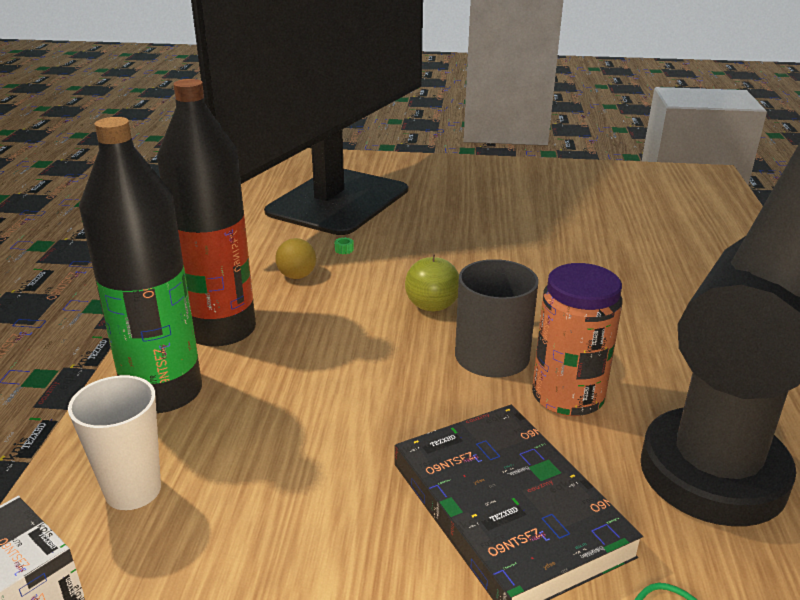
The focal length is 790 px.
### What distance is the book near (515, 506) from the camera at? Say it as you would aloud.
Seventy-one centimetres

### Of the bottle near (208, 218) and the gear near (344, 245), which is a longer way from the camera?
The gear

### Determine whether the jar near (576, 338) is positioned farther from the camera than the point at (325, 140). (Y/N)
N

### depth of the point at (541, 386)
Say it as you would aloud.
Eighty-five centimetres

### At what distance from the camera does the point at (690, 493) appear? Say it as you would aloud.
Seventy-two centimetres

### What depth does the camera see the point at (411, 147) at? Say it as you would aloud.
Three hundred fifty-eight centimetres

